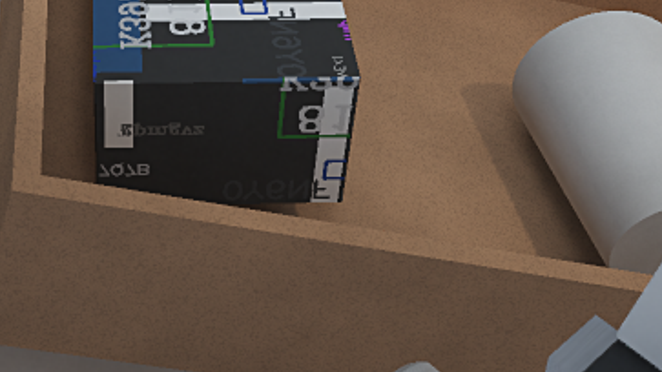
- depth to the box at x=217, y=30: 48 cm
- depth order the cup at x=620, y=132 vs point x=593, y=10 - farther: Point x=593, y=10
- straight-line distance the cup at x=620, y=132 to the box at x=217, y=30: 18 cm
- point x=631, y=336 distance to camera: 24 cm
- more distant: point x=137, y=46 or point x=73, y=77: Point x=73, y=77
